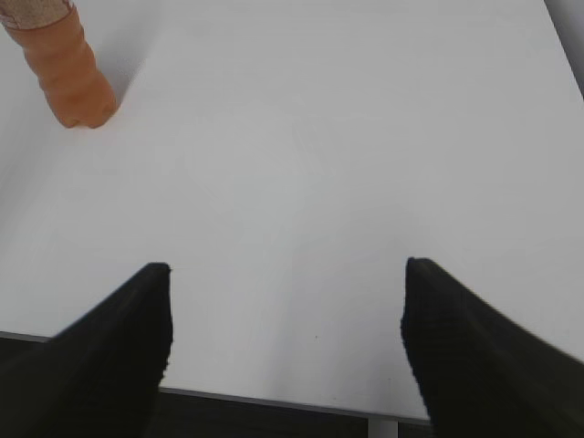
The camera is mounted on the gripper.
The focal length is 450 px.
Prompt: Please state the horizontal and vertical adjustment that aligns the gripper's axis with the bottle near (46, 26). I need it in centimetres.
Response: You'd move 19.6 cm left and 5.1 cm up.

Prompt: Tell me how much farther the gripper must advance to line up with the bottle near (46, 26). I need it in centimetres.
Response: Something like 30.6 cm.

